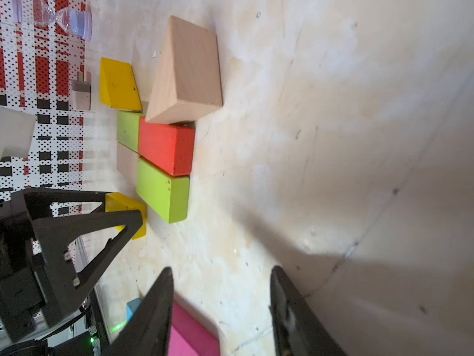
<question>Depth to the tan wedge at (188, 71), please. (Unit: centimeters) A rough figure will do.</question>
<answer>11</answer>
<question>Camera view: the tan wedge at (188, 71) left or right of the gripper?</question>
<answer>left</answer>
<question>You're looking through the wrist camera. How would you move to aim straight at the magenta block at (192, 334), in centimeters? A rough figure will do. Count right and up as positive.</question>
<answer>-2, -6</answer>
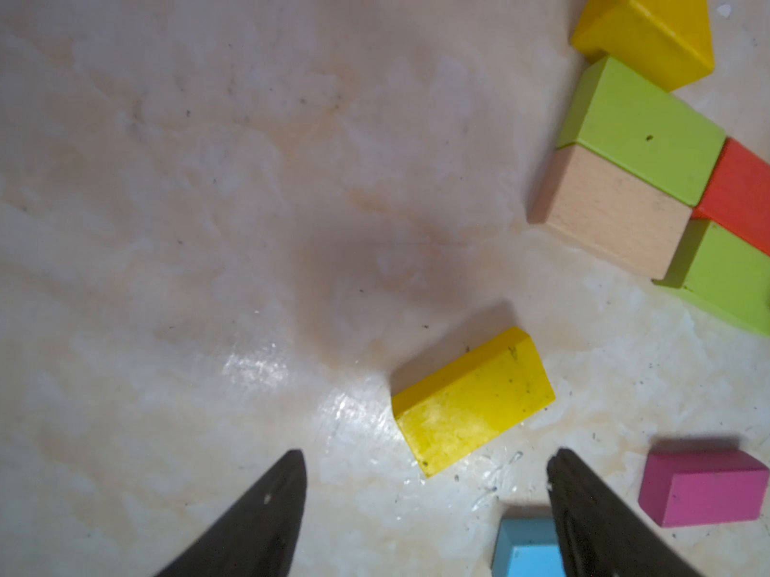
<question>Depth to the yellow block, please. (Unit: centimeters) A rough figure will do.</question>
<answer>13</answer>
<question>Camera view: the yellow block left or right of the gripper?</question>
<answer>right</answer>
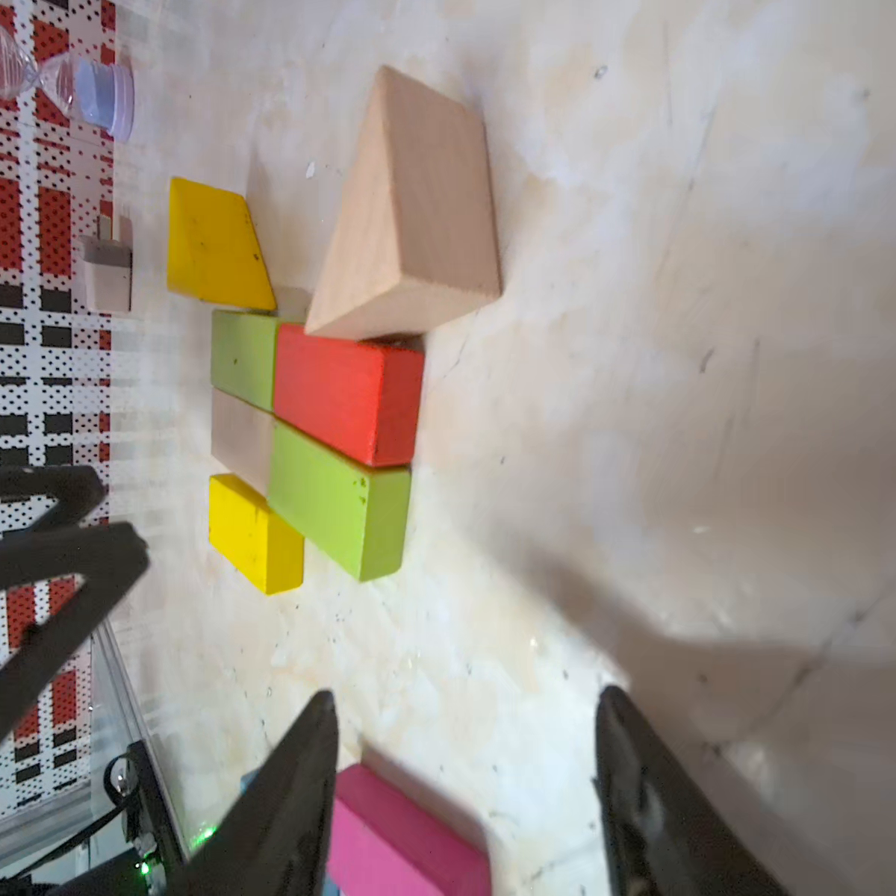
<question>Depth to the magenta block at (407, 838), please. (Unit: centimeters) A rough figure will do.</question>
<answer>14</answer>
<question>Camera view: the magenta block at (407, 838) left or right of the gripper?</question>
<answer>left</answer>
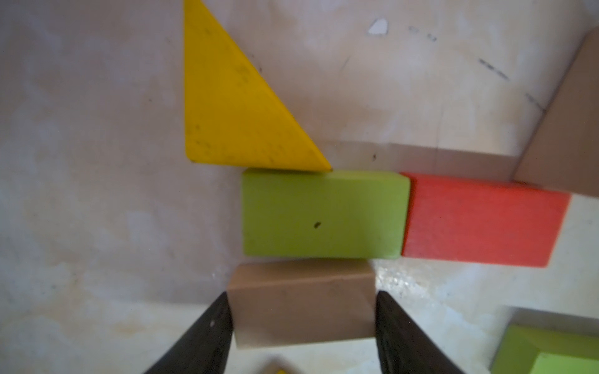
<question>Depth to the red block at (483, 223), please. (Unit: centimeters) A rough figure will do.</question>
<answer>8</answer>
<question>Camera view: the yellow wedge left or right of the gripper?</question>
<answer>left</answer>
